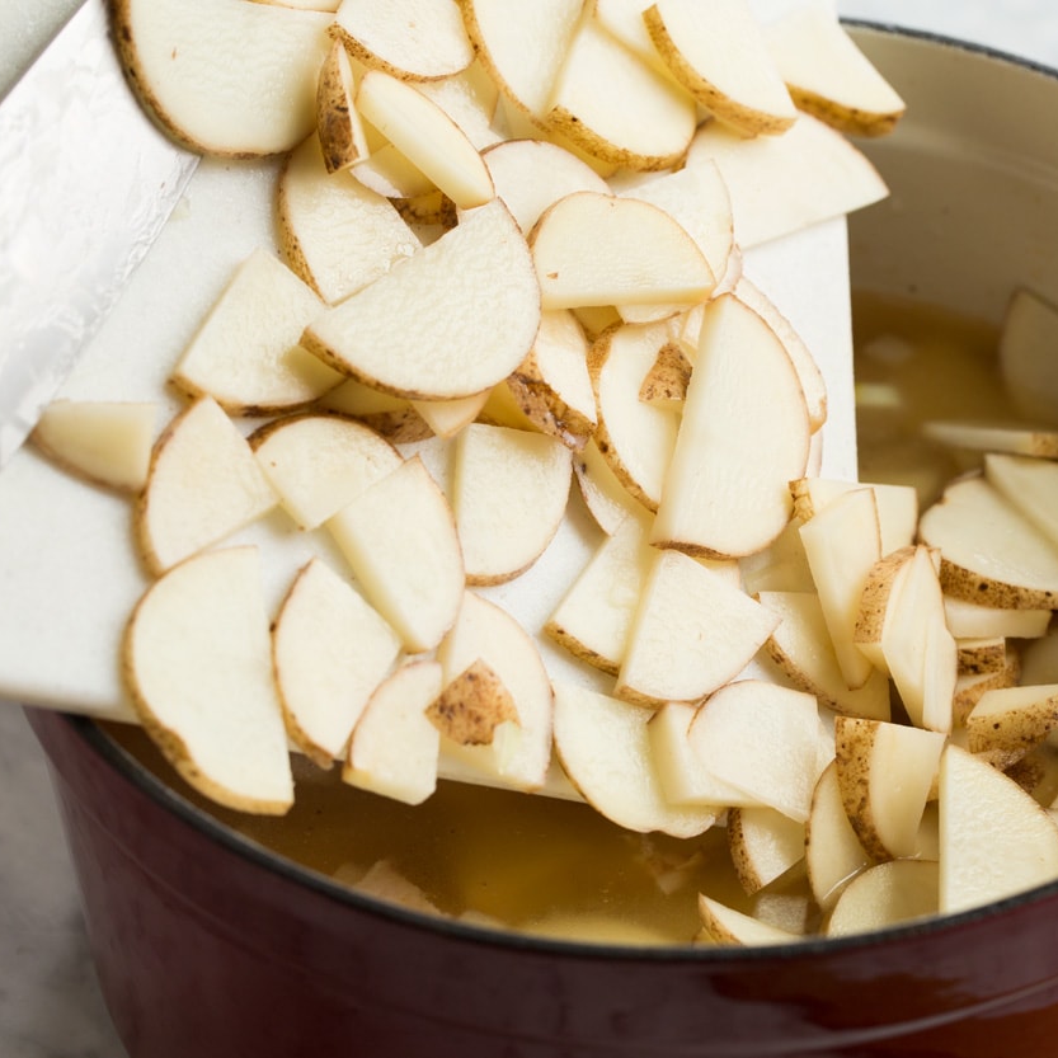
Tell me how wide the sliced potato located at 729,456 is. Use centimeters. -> Around 2.9 cm
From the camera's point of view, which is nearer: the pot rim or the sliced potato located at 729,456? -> The pot rim
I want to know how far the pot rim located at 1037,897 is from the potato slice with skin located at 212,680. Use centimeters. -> Around 16.2 cm
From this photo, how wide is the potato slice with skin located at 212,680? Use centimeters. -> Around 2.7 cm
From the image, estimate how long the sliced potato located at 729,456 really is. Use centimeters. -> Around 5.5 cm
